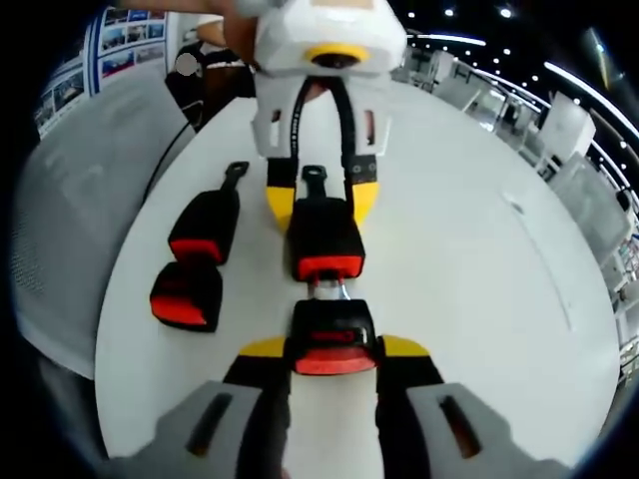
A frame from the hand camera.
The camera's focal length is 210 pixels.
- depth separation the point at (182,309) to the point at (380,185): 143mm
- camera range to the point at (256,305): 141mm
- farther from viewpoint the point at (246,130) vs the point at (261,288): the point at (246,130)
- estimated depth of the point at (409,278): 168mm
- 3D dist the point at (182,309) to the point at (409,278): 171mm
- depth to the point at (425,408): 44mm
- Euclidean distance the point at (425,408) to the point at (261,288): 132mm
